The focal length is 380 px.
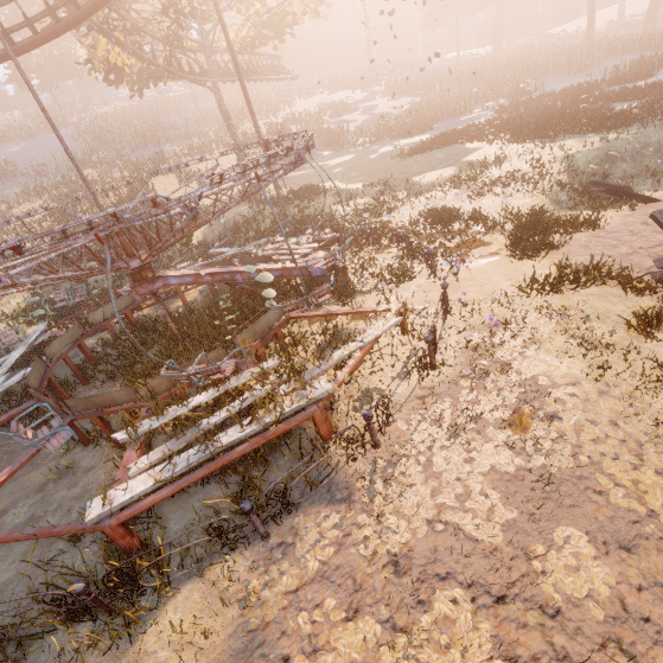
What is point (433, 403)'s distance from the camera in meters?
6.10

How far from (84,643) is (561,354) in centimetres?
783

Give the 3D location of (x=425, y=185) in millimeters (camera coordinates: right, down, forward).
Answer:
(4486, -6888, 18208)

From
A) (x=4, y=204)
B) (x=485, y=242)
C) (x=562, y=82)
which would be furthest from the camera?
(x=562, y=82)

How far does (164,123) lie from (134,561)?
57.0m

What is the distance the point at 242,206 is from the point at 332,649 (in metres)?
23.4

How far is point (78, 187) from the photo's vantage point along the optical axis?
3336 cm

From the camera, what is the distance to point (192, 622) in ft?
14.0

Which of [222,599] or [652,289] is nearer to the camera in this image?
[222,599]

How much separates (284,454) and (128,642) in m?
2.84

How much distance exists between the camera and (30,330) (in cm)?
1667

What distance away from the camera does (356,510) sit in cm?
488

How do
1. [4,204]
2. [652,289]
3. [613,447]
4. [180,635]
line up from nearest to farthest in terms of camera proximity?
[180,635], [613,447], [652,289], [4,204]

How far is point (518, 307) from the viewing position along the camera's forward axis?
25.6 ft

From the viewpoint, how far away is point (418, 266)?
1067cm

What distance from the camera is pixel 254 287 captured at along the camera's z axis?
10.9 meters

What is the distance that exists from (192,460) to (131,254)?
6.02m

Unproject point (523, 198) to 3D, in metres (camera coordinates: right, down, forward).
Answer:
(6.71, -4.60, 13.22)

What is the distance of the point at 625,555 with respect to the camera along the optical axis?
12.0ft

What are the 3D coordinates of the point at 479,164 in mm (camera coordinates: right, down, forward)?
(6613, -7387, 16990)

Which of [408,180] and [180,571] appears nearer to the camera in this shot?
[180,571]

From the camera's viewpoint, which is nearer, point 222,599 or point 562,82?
point 222,599

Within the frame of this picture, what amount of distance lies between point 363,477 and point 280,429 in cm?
141
